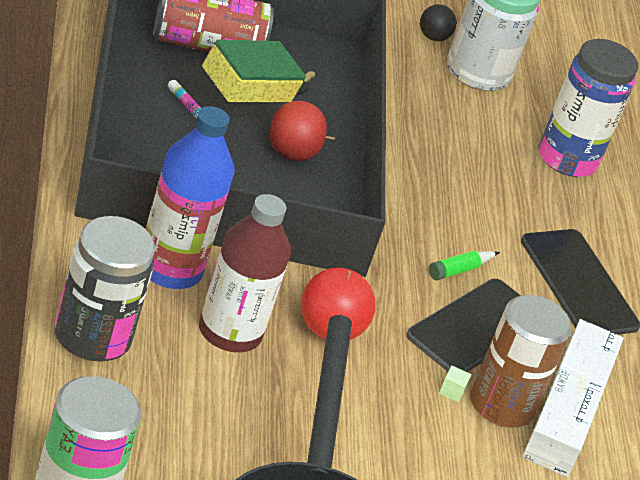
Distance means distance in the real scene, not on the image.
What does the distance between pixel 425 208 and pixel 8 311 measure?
0.831 meters

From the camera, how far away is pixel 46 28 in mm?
3628

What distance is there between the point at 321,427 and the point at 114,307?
231 mm

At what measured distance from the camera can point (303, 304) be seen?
7.547 feet

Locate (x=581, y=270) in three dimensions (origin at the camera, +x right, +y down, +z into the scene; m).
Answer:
(0.274, 0.032, 2.490)

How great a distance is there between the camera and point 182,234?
2.274 metres

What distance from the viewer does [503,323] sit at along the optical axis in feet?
7.334

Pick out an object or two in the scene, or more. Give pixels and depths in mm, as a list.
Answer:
- block (455, 384): 2292 mm
- can (520, 361): 2233 mm

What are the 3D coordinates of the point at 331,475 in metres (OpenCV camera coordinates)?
(0.010, 0.204, 2.058)

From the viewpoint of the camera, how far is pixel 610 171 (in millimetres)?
2648

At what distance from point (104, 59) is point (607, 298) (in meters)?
0.575

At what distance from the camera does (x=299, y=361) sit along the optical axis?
7.509 feet

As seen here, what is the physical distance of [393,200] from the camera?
2.511 m

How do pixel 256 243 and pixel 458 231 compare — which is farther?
pixel 458 231

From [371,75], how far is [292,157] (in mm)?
181

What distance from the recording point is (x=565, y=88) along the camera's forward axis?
257.2 centimetres

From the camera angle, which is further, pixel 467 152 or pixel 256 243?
pixel 467 152

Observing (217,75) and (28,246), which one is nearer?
(217,75)
